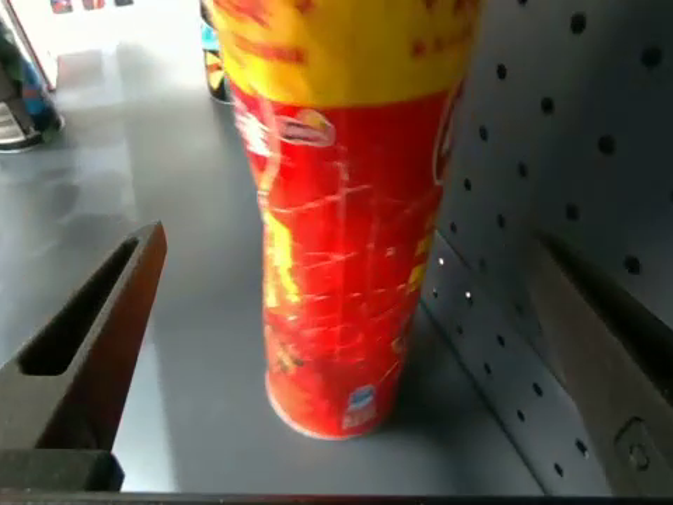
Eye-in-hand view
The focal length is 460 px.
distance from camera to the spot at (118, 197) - 342 millimeters
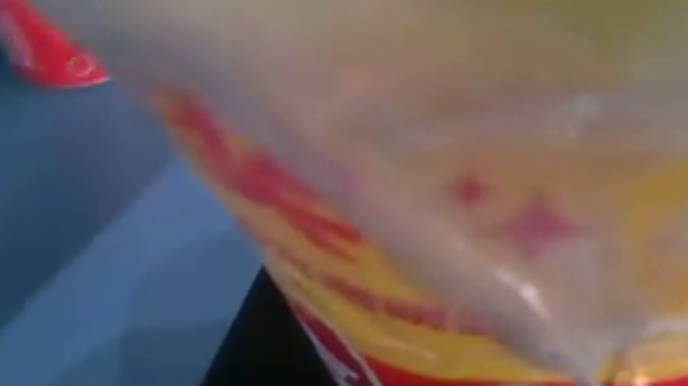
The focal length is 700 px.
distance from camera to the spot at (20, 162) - 306 millimeters
